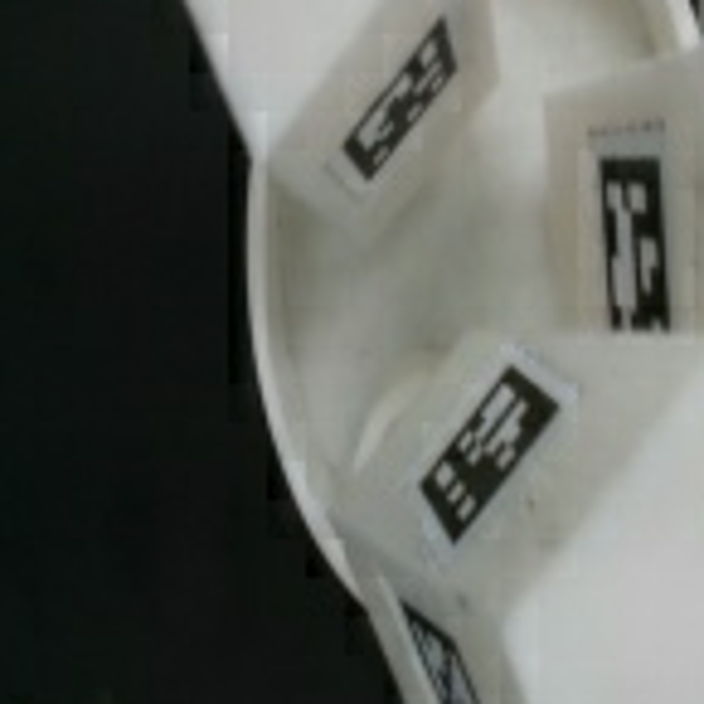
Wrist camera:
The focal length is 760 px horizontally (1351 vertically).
Input: Find which of the spot at (502, 696) and the spot at (371, 643) lies farther from the camera.
Output: the spot at (371, 643)
Input: Which is further off, the spot at (264, 361) or the spot at (672, 633)?
Output: the spot at (264, 361)
Input: How far is the spot at (502, 696) located from the spot at (371, 643)?
Output: 10.5cm
Input: From this vantage point, how far off is the spot at (366, 390)?
Output: 18.8cm
Input: What's the camera depth reading for the spot at (526, 269)?
Output: 18.2cm
Input: distance from camera to the spot at (410, 672)?
Output: 14.4cm
Input: I want to know how far the spot at (366, 390) is from the spot at (672, 633).
Output: 10.1cm
